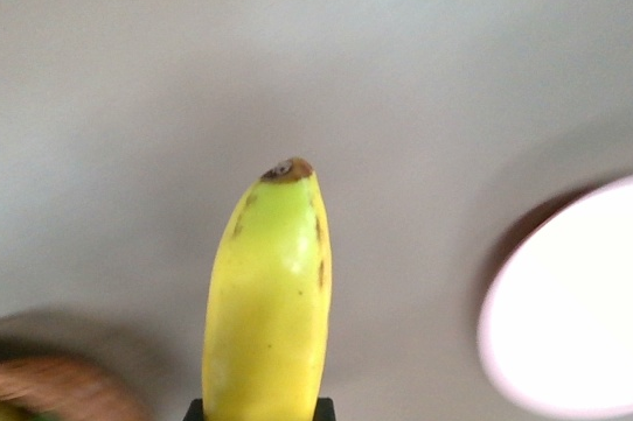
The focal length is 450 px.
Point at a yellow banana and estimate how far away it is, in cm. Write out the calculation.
Location: (269, 296)
Edge pixels: (205, 341), (323, 352)
Size in the image = √((323 − 205)² + (352 − 341)²) = 119 px
Real size ≈ 3.5 cm
Distance = focal length × real size / size in the image = 450 × 3.5 / 119 = 13.2 cm
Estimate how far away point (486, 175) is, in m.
0.311
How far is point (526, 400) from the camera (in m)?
0.365
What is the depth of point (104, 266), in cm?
34.8
